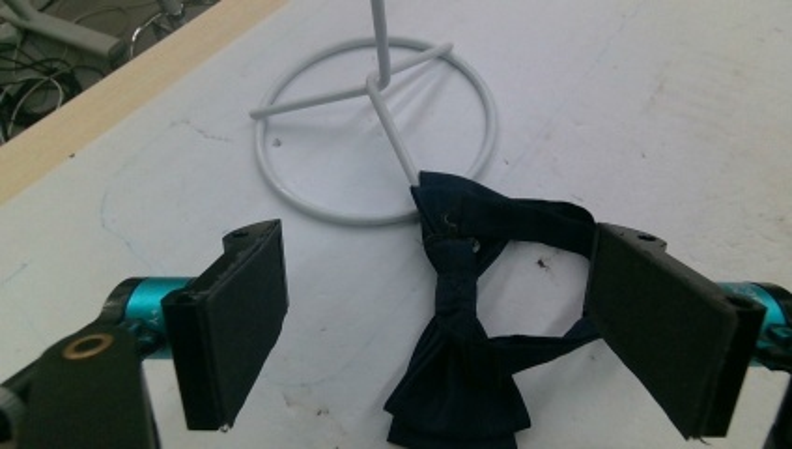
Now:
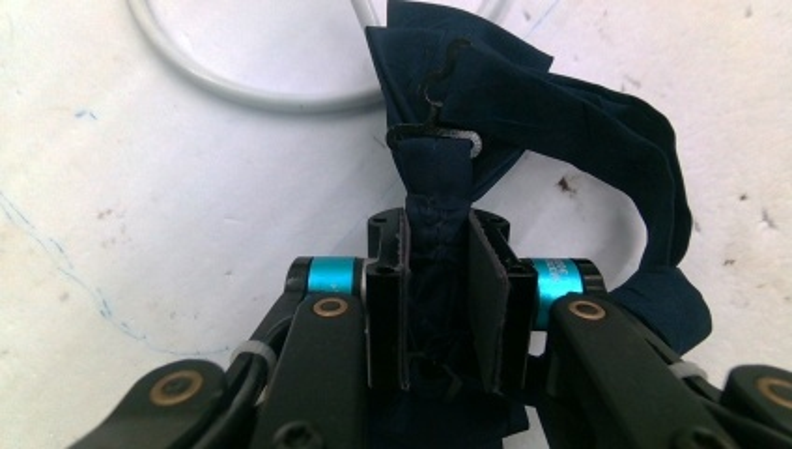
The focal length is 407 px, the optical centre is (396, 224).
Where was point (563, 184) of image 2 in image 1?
[540, 263]
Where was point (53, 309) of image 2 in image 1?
hidden
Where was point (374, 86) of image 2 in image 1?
[414, 209]
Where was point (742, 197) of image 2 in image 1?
hidden
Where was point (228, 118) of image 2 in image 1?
[321, 231]
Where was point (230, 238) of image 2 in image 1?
[324, 306]
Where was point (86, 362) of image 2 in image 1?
hidden
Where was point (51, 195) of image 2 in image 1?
hidden
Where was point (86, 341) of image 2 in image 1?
hidden
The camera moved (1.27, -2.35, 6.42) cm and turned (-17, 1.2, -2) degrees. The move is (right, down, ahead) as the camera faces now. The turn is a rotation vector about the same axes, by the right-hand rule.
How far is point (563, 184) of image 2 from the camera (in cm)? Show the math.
Same point in image 1: (540, 263)
Lens distortion: small
With the camera's turn undone = (540, 263) rotated by (17, -1.2, 2) degrees = (533, 146)
Shift in y = 146 - 184 = -38 px
Pixels from centre = 146 - 224 = -78 px
Depth = (focal length * move down - pixels from centre * move ahead) / shift = (407 * (-2.35) - (-78) * 6.42) / (-38) = (-956.45 - (-500.76)) / (-38) = -455.69 / (-38) = 12.0 cm
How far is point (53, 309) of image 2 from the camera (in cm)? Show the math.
Same point in image 1: hidden, so can't triangulate
Depth by eye ~ 11.8 cm
